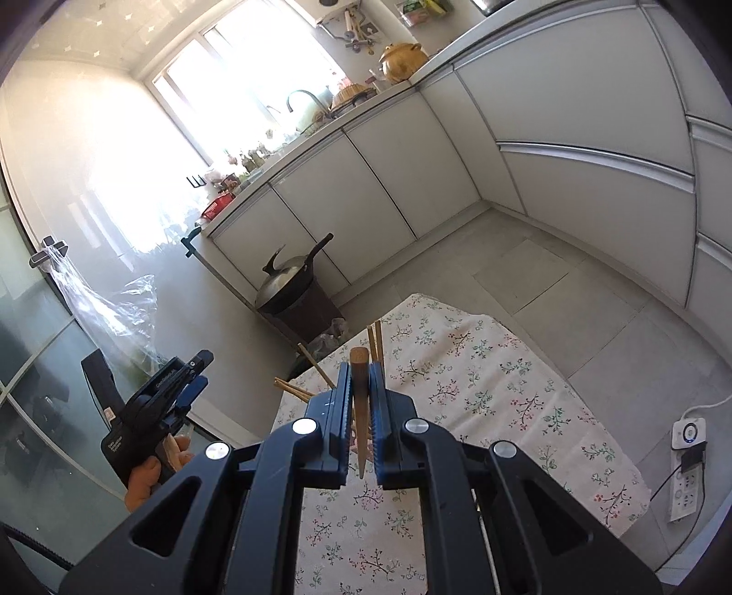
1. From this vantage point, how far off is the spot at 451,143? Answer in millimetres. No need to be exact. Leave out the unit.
1145
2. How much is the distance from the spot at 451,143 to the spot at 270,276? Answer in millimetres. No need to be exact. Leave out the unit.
1045
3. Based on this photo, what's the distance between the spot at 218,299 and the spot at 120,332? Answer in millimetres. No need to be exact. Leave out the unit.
725
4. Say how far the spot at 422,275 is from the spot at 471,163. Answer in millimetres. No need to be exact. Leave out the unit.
590
